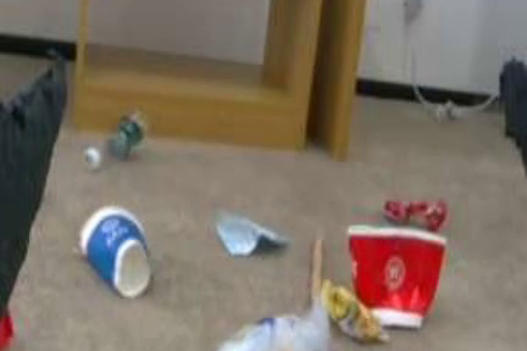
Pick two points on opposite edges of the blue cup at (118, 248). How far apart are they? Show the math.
Actual size: about 12.7 cm
Edge pixels: (93, 214), (147, 286)
Size in the image = sqrt((147 - 93)^2 + (286 - 214)^2) = 90 px
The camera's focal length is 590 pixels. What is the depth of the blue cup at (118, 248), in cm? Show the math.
Depth = focal length * actual size / size in the image = 590 * 12.7 / 90 = 83.3 cm
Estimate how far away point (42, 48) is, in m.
1.924
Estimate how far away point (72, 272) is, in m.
0.873
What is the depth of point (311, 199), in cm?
125.4
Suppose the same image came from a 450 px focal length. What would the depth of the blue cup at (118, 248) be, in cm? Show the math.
Depth = focal length * actual size / size in the image = 450 * 12.7 / 90 = 63.5 cm
